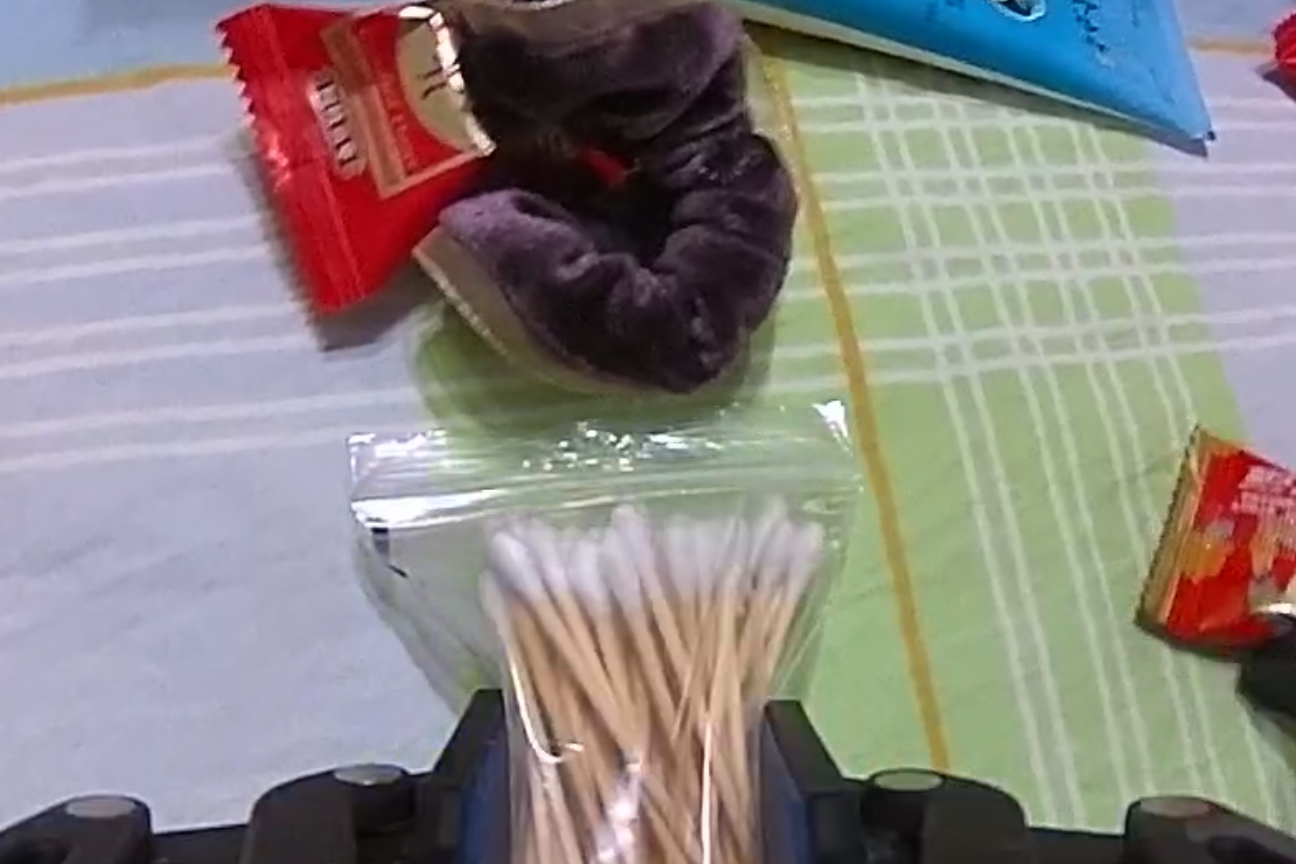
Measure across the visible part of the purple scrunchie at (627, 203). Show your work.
Real size ≈ 4.6 cm
Edge pixels: (484, 169), (789, 178)
Size in pixels = √((789 - 484)² + (178 - 169)²) = 305 px
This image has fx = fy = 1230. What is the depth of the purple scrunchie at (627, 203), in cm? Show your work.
Depth = focal length · real size / size in pixels = 1230 · 4.6 / 305 = 18.6 cm
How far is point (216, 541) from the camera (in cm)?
17.8
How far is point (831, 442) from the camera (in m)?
0.192
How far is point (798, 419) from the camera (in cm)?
19.6
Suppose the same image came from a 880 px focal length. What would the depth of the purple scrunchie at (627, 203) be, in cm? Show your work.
Depth = focal length · real size / size in pixels = 880 · 4.6 / 305 = 13.3 cm
